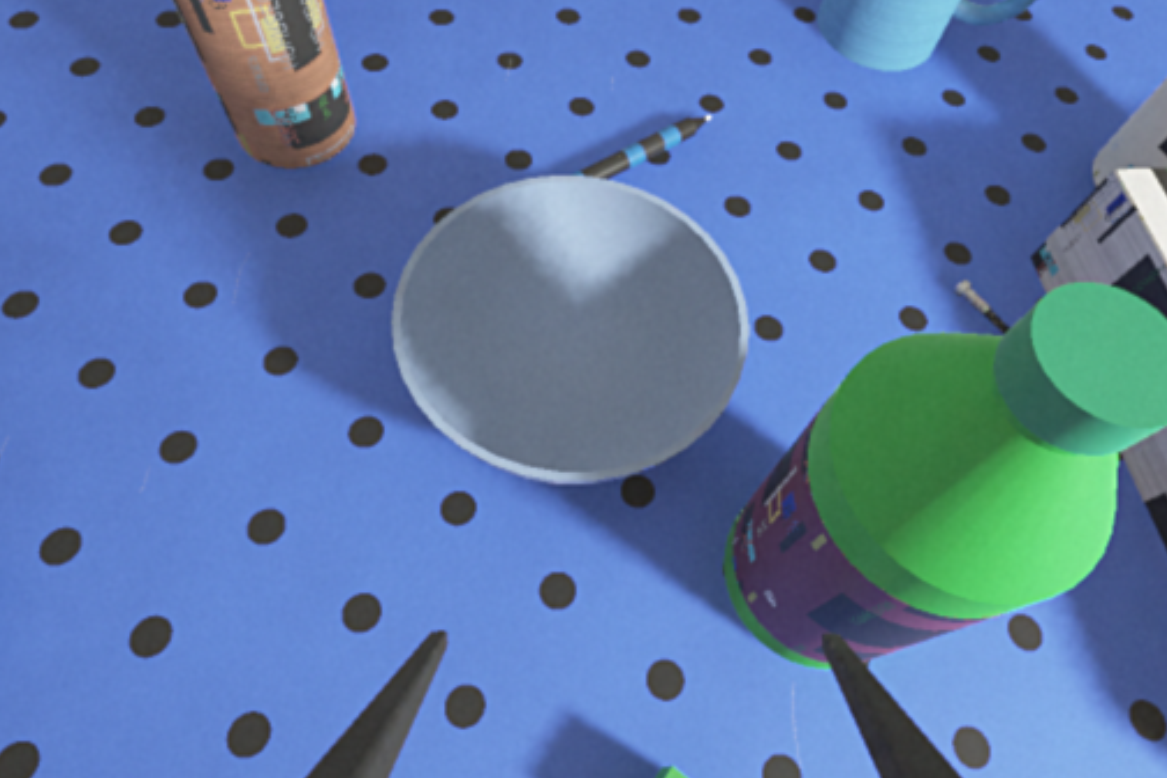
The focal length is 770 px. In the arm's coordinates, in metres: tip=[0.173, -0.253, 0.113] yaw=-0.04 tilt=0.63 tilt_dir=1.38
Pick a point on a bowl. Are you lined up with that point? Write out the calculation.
Bowl: at (570, 329)
Spot straight below the gripper: (592, 697)
Offset right in the picture: about -0.014 m
Offset up in the picture: about 0.141 m
Picture right, in the arm's axes = (cos(yaw), sin(yaw)) = (cos(-0.04), sin(-0.04)) = (0.999, -0.040)
Picture up, in the arm's axes = (-sin(yaw), cos(yaw)) = (0.040, 0.999)
Move = offset right * picture right + offset up * picture up = -0.014 * (0.999, -0.040) + 0.141 * (0.040, 0.999) = (-0.008, 0.141) m
Target = tip + move = (0.173, -0.253) + (-0.008, 0.141) = (0.165, -0.112) m
Distance to move = sqrt((-0.008)^2 + 0.141^2) = 0.141 m
Lined up (within 0.02 m)? 0.141 >= 0.02, so no
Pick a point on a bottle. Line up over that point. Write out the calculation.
Bottle: at (955, 478)
Spot straight below the gripper: (592, 697)
Offset right in the picture: about 0.065 m
Offset up in the picture: about 0.031 m
Picture right, in the arm's axes = (cos(yaw), sin(yaw)) = (cos(-0.04), sin(-0.04)) = (0.999, -0.040)
Picture up, in the arm's axes = (-sin(yaw), cos(yaw)) = (0.040, 0.999)
Move = offset right * picture right + offset up * picture up = 0.065 * (0.999, -0.040) + 0.031 * (0.040, 0.999) = (0.066, 0.028) m
Target = tip + move = (0.173, -0.253) + (0.066, 0.028) = (0.239, -0.225) m
Distance to move = sqrt(0.066^2 + 0.028^2) = 0.072 m
Lined up before the move (within 0.02 m)? 0.072 >= 0.02, so no
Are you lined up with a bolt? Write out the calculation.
Bolt: at (980, 306)
Spot straight below the gripper: (592, 697)
Offset right in the picture: about 0.170 m
Offset up in the picture: about 0.164 m
Picture right, in the arm's axes = (cos(yaw), sin(yaw)) = (cos(-0.04), sin(-0.04)) = (0.999, -0.040)
Picture up, in the arm's axes = (-sin(yaw), cos(yaw)) = (0.040, 0.999)
Move = offset right * picture right + offset up * picture up = 0.170 * (0.999, -0.040) + 0.164 * (0.040, 0.999) = (0.176, 0.157) m
Target = tip + move = (0.173, -0.253) + (0.176, 0.157) = (0.349, -0.096) m
Distance to move = sqrt(0.176^2 + 0.157^2) = 0.236 m
Lined up (within 0.02 m)? 0.236 >= 0.02, so no
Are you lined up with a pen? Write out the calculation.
Pen: at (644, 149)
Spot straight below the gripper: (592, 697)
Offset right in the picture: about 0.018 m
Offset up in the picture: about 0.240 m
Picture right, in the arm's axes = (cos(yaw), sin(yaw)) = (cos(-0.04), sin(-0.04)) = (0.999, -0.040)
Picture up, in the arm's axes = (-sin(yaw), cos(yaw)) = (0.040, 0.999)
Move = offset right * picture right + offset up * picture up = 0.018 * (0.999, -0.040) + 0.240 * (0.040, 0.999) = (0.028, 0.239) m
Target = tip + move = (0.173, -0.253) + (0.028, 0.239) = (0.201, -0.014) m
Distance to move = sqrt(0.028^2 + 0.239^2) = 0.241 m
Lined up (within 0.02 m)? 0.241 >= 0.02, so no
